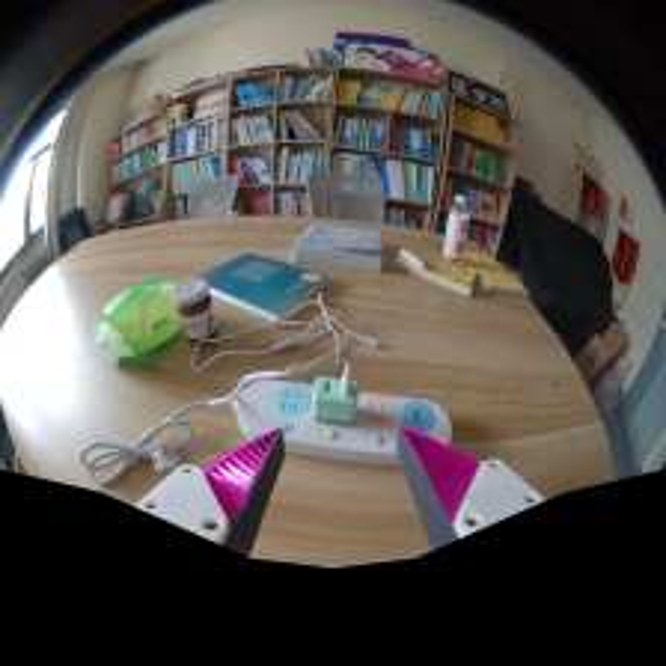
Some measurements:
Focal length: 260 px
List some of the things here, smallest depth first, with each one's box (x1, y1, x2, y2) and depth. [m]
1. green charger: [312, 378, 360, 425], 0.233 m
2. white power strip: [232, 381, 452, 464], 0.261 m
3. brown jar: [172, 279, 217, 342], 0.316 m
4. green plastic bag: [92, 277, 181, 363], 0.326 m
5. white charging cable: [190, 294, 381, 372], 0.422 m
6. teal book: [202, 253, 327, 321], 0.465 m
7. white plastic bottle: [443, 193, 470, 262], 0.586 m
8. gray book stack: [291, 223, 384, 271], 0.602 m
9. yellow book: [395, 247, 476, 297], 0.611 m
10. yellow book: [461, 250, 529, 297], 0.640 m
11. gray chair: [306, 172, 384, 223], 1.291 m
12. gray chair: [187, 175, 238, 217], 1.630 m
13. wooden bookshelf: [110, 113, 169, 229], 1.646 m
14. wooden bookshelf: [330, 65, 449, 232], 1.787 m

